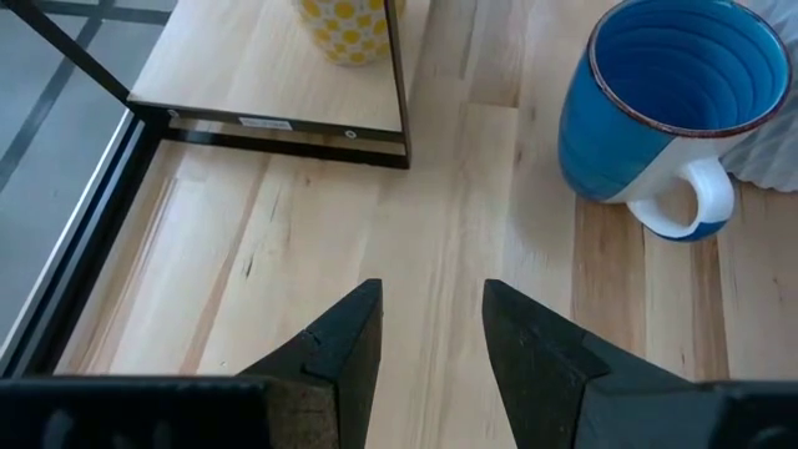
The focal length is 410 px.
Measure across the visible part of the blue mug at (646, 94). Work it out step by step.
Physical size ≈ 7.8 cm
Opposite edges: (579, 63), (742, 140)
Apparent size = sqrt((742 - 579)^2 + (140 - 63)^2) = 180 px
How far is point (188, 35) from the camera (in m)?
0.297
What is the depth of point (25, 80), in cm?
154.0
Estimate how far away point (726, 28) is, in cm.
19.9
